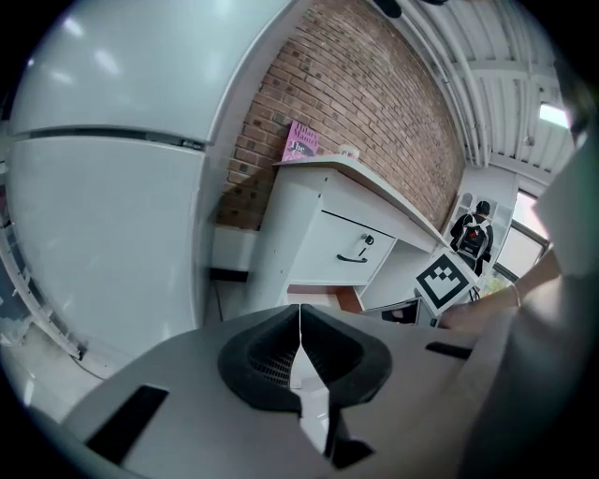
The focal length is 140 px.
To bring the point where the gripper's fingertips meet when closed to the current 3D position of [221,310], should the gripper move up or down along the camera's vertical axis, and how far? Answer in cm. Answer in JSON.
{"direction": "down", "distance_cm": 31.3}

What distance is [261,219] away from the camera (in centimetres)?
77.0

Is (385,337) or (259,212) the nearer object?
(385,337)

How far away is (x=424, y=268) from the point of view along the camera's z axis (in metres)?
0.645

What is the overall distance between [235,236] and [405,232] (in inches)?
30.45

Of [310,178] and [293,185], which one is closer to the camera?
[310,178]

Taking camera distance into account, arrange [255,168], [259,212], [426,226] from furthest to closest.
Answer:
[259,212] → [255,168] → [426,226]

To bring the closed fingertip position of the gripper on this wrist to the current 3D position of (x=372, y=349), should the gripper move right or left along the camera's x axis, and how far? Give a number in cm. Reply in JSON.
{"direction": "right", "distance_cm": 2.1}

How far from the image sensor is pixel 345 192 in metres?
0.258

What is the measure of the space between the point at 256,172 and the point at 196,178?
609 millimetres

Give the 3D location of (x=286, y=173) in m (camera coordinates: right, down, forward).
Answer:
(-0.043, -0.235, 0.485)

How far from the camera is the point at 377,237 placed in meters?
0.357

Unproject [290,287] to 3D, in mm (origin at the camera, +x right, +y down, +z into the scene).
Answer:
(-27, 165, 453)

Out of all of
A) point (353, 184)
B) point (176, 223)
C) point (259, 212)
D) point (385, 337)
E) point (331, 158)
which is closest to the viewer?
point (385, 337)

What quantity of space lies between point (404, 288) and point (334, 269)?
2.331 ft

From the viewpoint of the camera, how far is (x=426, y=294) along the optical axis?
0.136 meters

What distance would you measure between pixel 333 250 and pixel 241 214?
57.1 centimetres

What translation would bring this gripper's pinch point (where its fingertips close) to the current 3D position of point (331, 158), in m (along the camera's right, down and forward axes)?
(0.041, -0.171, 0.080)

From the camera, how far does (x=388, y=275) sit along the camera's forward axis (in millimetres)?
840

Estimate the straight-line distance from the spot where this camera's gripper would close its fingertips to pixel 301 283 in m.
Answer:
0.233

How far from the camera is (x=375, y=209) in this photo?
1.002 ft

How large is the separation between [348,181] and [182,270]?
12.07 inches

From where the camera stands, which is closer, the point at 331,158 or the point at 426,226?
the point at 331,158

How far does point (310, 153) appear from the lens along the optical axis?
0.638m

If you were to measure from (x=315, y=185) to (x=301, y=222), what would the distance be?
0.081 m

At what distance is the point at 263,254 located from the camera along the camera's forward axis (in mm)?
562

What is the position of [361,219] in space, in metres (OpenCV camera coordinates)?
(0.144, -0.043, 0.305)
